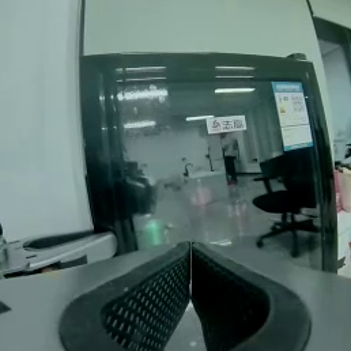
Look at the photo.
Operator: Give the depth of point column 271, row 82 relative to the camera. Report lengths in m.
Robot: 0.273
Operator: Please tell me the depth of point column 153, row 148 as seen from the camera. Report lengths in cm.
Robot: 24.5
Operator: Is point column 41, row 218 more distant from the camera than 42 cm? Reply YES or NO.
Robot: YES
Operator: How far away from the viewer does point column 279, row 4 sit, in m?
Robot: 1.147
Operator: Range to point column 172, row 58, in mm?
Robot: 241
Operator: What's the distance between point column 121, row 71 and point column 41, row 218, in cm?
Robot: 74.8
